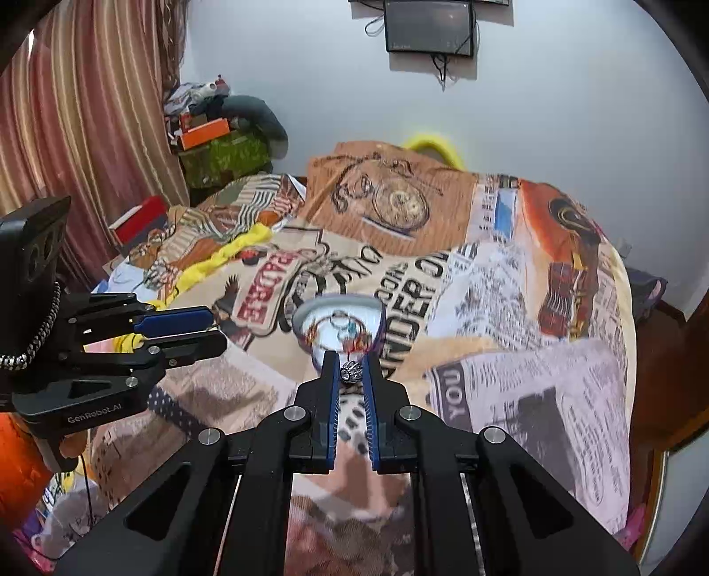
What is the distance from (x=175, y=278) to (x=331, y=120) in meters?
1.20

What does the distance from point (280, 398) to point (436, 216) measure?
1.590 feet

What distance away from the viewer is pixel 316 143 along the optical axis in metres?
1.45

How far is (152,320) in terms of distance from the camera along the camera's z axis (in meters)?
0.15

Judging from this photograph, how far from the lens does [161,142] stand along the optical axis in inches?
49.79

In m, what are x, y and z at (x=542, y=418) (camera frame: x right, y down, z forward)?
(0.188, 0.120, 0.192)

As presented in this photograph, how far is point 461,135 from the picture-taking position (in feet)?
3.49

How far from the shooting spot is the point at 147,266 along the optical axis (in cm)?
70.2

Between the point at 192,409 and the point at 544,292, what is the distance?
0.50 meters

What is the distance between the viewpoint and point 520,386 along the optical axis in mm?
212

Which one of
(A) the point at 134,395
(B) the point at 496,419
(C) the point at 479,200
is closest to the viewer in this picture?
(A) the point at 134,395

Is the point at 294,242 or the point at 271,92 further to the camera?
the point at 271,92

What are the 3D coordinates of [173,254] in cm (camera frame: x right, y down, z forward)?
(-54.5, -12.4, 74.2)

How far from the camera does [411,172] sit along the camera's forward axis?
60.5 cm

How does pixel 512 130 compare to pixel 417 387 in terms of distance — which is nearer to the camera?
pixel 417 387

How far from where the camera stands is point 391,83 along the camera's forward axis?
3.368ft

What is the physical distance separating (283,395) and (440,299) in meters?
0.21

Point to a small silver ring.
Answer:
[351,371]
